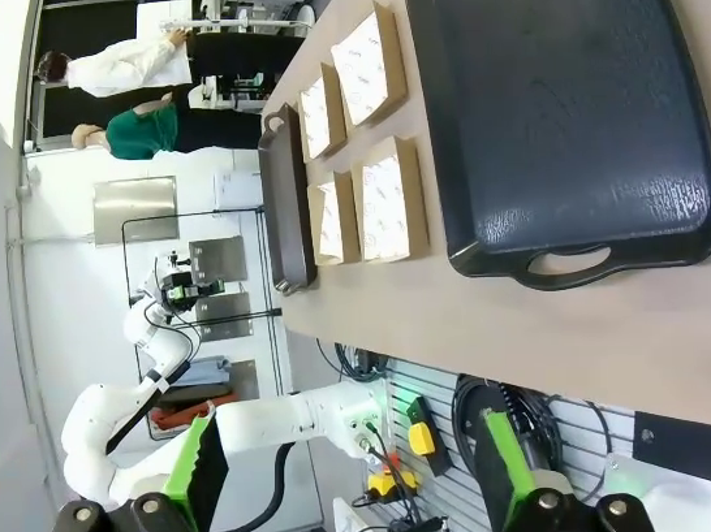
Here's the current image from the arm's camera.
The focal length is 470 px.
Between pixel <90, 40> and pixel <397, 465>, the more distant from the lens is pixel <90, 40>.
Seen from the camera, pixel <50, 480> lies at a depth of 3.14 m.
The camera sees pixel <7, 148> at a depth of 3.00 m.
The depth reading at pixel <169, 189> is 3.89 m.
